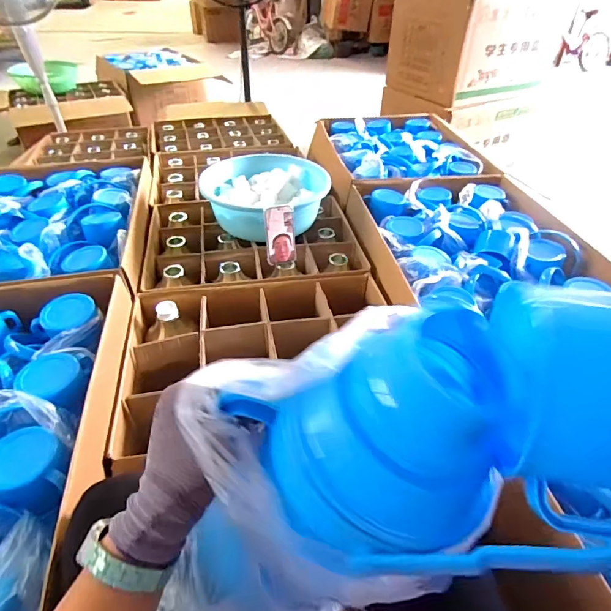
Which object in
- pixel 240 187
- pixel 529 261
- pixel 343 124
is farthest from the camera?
pixel 343 124

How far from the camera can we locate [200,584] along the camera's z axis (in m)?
0.32

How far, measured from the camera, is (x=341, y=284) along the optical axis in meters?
1.10

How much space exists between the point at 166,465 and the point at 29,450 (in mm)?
474

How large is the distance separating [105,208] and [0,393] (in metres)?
0.71

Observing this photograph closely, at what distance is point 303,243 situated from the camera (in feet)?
3.78

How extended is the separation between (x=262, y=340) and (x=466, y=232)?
2.225 feet

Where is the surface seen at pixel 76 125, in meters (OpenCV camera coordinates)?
(-1.246, -0.976, 2.189)

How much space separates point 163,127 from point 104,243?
3.588ft

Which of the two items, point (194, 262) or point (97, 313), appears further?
point (194, 262)

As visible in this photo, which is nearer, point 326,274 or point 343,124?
point 326,274

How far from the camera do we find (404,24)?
7.058 feet

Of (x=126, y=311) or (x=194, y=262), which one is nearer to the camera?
(x=126, y=311)

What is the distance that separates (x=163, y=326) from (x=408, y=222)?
70.7 cm

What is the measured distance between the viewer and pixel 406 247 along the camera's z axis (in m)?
1.05

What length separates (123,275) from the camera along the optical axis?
0.92 metres

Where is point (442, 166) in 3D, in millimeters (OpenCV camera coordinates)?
(493, -500, 1452)

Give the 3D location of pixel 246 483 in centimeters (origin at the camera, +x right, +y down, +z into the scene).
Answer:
(-4.0, 11.9, 27.0)

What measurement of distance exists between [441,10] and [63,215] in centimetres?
198.3

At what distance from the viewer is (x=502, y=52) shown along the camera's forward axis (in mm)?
2074

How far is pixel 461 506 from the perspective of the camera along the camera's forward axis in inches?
9.41

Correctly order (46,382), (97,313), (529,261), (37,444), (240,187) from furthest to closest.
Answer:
(240,187) > (529,261) > (97,313) > (46,382) > (37,444)

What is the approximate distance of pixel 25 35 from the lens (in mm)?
1758
